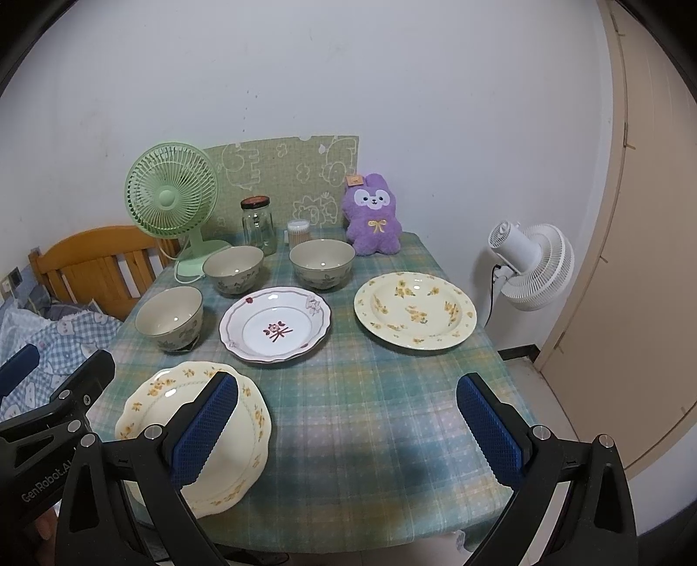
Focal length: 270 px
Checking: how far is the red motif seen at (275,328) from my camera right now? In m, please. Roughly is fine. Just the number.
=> 0.42
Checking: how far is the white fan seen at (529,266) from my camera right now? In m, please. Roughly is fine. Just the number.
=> 0.64
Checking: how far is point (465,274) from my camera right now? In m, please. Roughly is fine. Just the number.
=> 0.89
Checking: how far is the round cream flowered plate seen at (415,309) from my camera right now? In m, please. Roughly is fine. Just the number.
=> 0.46
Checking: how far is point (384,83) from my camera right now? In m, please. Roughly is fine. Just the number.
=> 0.52
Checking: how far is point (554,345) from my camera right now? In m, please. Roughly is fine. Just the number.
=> 1.05
